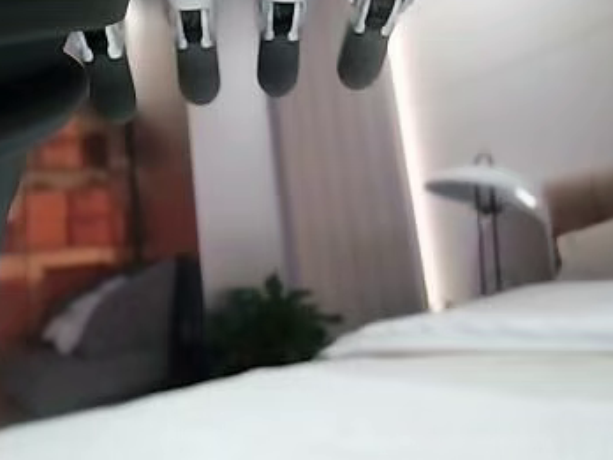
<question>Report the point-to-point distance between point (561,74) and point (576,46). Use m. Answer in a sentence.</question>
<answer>The distance from point (561,74) to point (576,46) is 0.09 m.</answer>
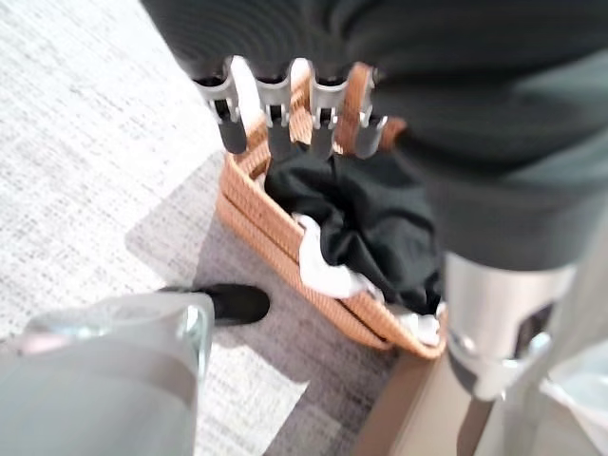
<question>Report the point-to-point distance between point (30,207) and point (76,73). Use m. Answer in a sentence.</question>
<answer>The distance from point (30,207) to point (76,73) is 0.25 m.</answer>
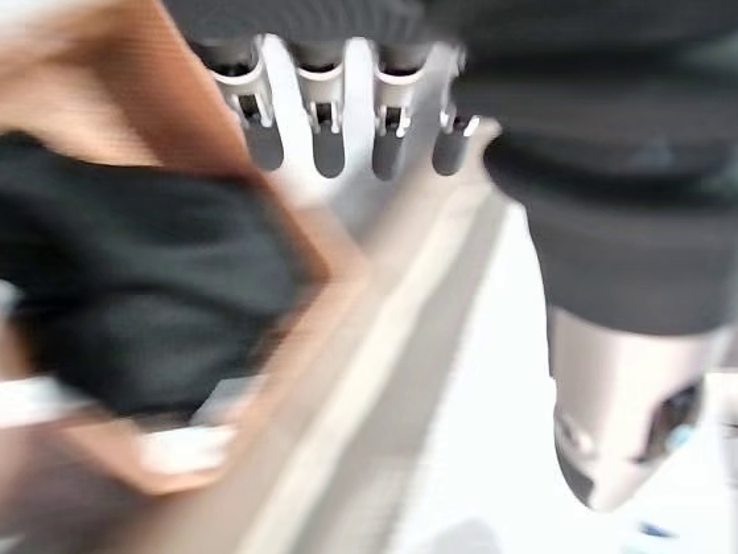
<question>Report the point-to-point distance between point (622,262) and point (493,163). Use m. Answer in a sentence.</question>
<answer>The distance from point (622,262) to point (493,163) is 0.03 m.</answer>
